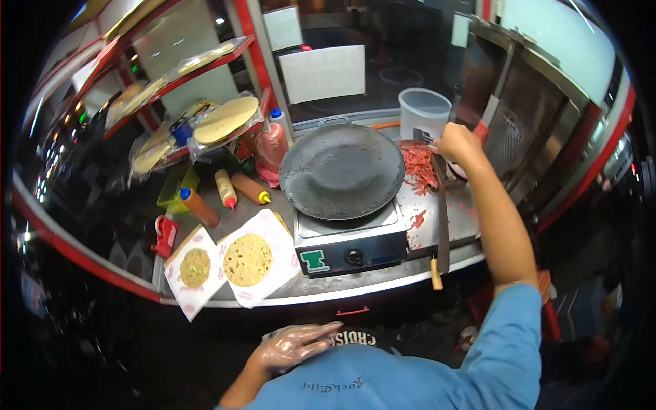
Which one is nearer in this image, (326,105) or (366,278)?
(366,278)

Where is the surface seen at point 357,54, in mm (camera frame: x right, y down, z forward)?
(83, -541, 582)

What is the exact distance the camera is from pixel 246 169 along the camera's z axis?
2.487 ft

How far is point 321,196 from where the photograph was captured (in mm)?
514

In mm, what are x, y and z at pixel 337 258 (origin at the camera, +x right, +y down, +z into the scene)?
(9, 119, 514)

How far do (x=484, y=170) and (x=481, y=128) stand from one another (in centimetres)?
23.4

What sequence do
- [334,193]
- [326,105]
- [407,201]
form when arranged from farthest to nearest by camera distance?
[326,105], [407,201], [334,193]

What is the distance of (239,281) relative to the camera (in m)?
0.564

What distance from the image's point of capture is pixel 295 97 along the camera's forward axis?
705 millimetres

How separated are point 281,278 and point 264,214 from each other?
0.727 feet

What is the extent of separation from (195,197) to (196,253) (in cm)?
21.0

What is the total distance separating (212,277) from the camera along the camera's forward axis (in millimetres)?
579

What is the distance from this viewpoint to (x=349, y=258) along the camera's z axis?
0.501 meters

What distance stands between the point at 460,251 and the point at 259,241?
2.079 feet

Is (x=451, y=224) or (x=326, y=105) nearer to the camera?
(x=451, y=224)

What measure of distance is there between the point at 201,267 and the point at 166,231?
23.5 cm

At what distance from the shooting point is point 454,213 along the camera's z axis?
22.63 inches

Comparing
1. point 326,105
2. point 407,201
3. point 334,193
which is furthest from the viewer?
point 326,105

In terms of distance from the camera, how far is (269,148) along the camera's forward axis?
25.61 inches

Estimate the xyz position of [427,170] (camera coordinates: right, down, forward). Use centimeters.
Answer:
(31.0, -13.3, 64.4)

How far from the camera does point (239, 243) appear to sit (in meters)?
0.633

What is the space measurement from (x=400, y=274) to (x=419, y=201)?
0.750 ft
